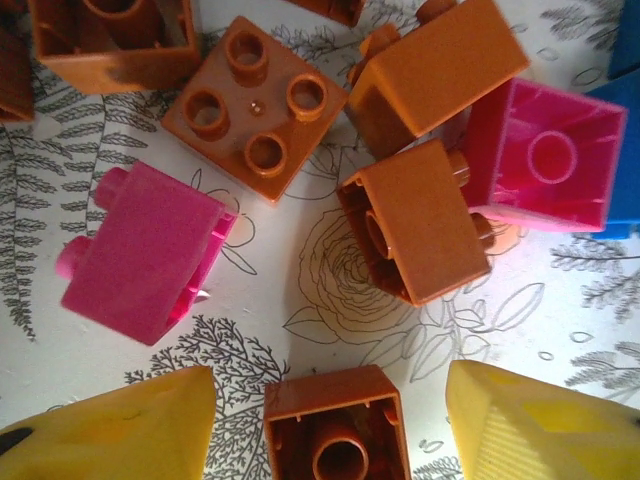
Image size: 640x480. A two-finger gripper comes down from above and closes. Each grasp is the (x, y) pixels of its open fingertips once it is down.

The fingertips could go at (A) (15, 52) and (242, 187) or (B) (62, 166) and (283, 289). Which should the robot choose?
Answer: B

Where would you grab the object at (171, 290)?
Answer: [[72, 200], [256, 289]]

